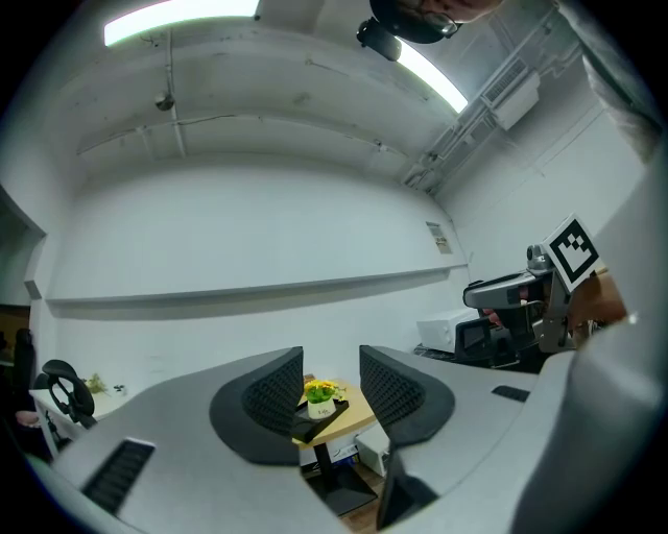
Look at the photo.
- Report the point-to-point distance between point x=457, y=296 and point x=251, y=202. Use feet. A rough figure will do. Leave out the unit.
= 9
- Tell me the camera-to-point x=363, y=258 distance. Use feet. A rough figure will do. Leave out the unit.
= 5
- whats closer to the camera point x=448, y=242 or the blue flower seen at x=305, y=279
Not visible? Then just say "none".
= none
